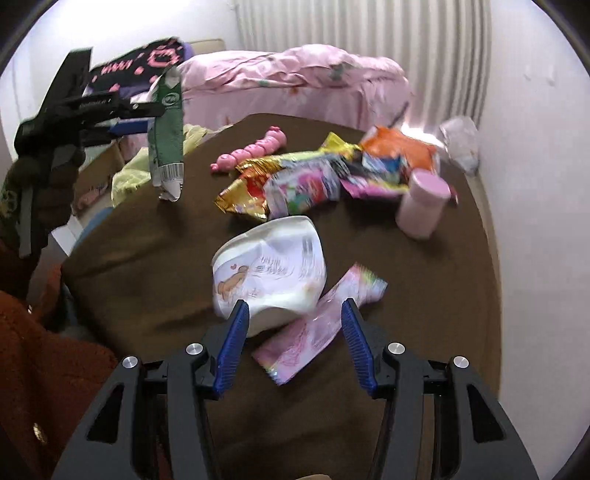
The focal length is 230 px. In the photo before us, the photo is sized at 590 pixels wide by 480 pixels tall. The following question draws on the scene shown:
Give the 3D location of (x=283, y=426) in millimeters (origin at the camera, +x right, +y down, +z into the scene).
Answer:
(-8, 121, 121)

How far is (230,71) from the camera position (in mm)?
610

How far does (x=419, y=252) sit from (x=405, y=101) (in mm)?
1535

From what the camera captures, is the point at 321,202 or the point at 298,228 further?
the point at 321,202

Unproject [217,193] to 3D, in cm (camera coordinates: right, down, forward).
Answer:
(-10.5, -7.3, 28.4)

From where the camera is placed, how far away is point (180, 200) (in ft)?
0.894

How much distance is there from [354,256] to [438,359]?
0.425ft

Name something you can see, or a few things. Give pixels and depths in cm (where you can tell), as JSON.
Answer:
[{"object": "pink wrapper", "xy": [317, 325], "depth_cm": 16.6}, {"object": "crushed white paper cup", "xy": [273, 266], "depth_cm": 15.0}, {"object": "table", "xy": [148, 259], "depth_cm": 20.8}, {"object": "pink caterpillar toy", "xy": [251, 151], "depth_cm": 32.3}, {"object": "pink cup", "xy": [422, 207], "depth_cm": 22.0}, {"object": "carton", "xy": [98, 169]}]

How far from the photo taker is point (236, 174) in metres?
0.309

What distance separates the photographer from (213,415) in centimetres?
12.3

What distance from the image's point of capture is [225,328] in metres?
0.088

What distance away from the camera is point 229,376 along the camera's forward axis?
2.82 inches

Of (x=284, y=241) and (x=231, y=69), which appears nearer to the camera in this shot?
(x=284, y=241)

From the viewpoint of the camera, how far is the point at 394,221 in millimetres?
260

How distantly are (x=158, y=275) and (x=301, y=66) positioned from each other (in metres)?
0.632

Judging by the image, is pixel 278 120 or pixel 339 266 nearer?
pixel 339 266

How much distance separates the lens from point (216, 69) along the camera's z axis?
22.89 inches

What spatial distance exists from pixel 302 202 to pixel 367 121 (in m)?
0.494
